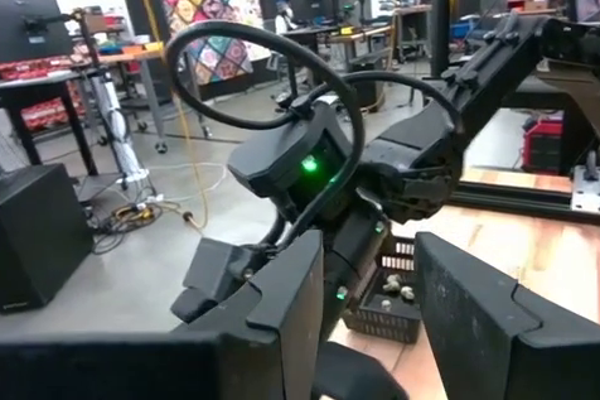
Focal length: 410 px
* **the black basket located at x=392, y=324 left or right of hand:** right
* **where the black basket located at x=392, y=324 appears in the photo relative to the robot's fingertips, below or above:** below
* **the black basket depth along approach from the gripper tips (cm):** 27.0
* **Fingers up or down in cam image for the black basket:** down
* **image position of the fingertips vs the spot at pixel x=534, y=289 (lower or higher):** higher
